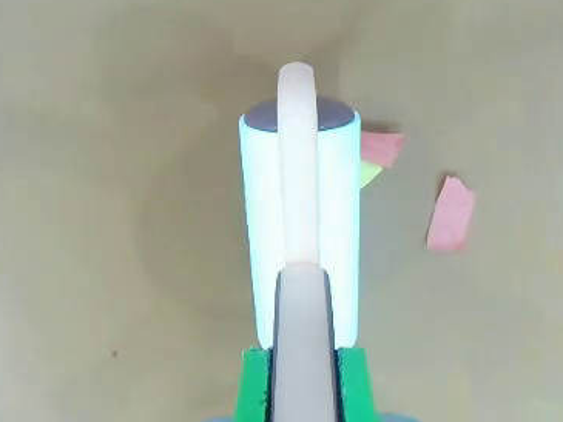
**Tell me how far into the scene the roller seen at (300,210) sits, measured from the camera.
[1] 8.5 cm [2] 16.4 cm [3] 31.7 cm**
2

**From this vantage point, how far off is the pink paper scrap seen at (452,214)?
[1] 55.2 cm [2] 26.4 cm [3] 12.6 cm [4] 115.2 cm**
2

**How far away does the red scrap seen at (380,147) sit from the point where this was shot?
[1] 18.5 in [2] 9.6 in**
2

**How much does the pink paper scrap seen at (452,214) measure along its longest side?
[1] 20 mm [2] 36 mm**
2

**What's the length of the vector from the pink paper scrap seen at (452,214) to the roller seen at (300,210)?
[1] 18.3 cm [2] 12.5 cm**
2

